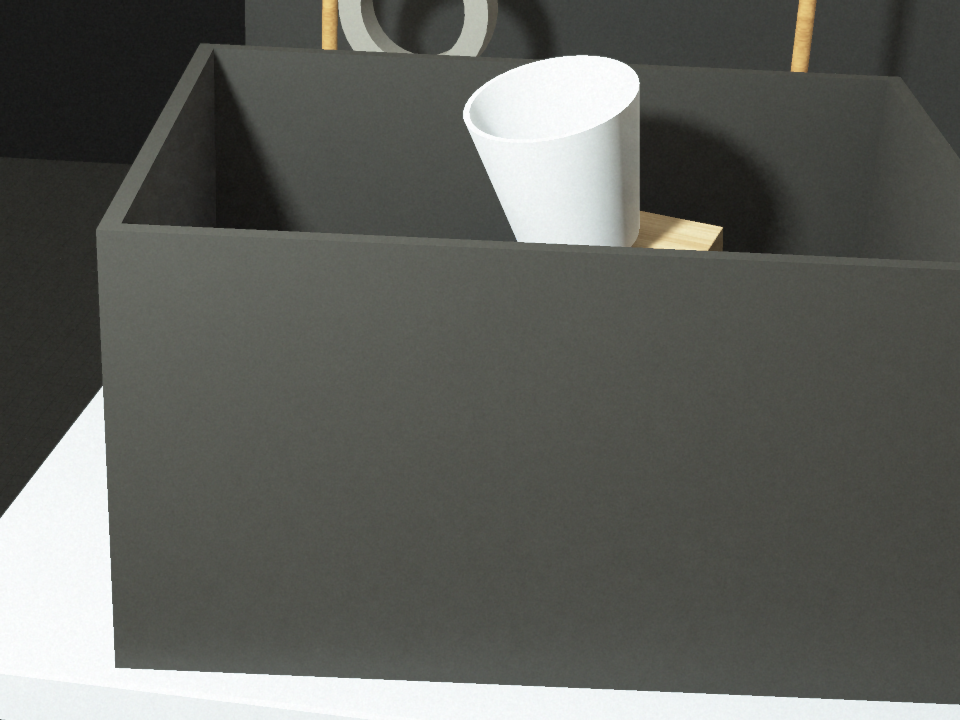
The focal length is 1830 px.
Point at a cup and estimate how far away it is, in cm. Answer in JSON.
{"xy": [568, 168], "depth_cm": 89.2}
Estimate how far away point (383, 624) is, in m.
0.850
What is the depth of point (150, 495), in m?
0.822
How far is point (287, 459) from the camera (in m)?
0.814
